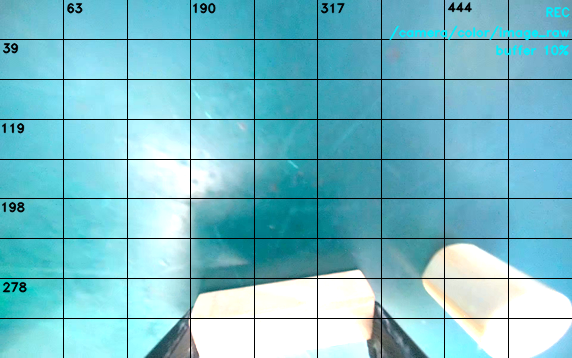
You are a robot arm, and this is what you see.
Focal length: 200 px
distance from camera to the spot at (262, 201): 3.2 inches.
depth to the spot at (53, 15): 2.4 inches.
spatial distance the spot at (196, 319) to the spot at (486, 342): 4.2 inches.
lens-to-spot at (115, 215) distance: 3.2 inches.
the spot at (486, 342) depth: 2.7 inches.
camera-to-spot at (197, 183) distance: 3.1 inches.
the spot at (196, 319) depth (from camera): 3.1 inches.
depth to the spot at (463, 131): 3.0 inches.
